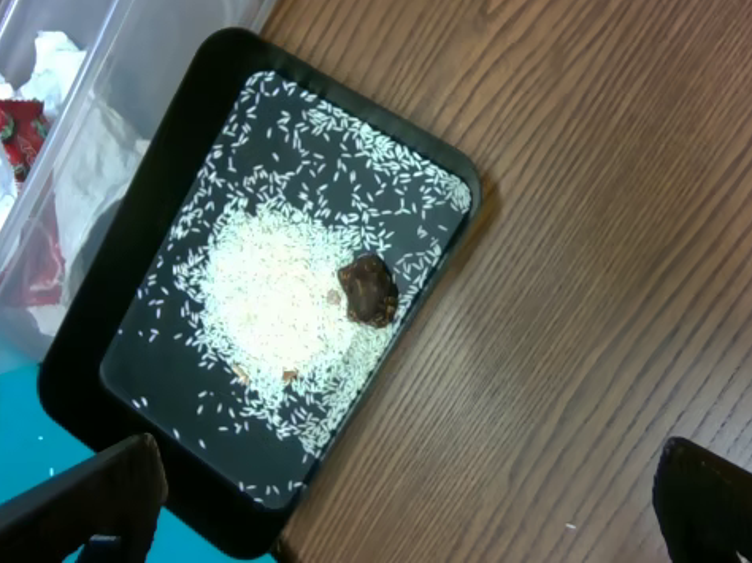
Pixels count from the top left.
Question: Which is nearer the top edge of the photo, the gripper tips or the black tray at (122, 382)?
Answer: the black tray at (122, 382)

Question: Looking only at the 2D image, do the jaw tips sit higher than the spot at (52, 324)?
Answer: no

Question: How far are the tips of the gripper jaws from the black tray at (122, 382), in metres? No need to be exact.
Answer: 0.33 meters

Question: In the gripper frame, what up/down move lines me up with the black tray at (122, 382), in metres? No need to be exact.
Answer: down 0.15 meters

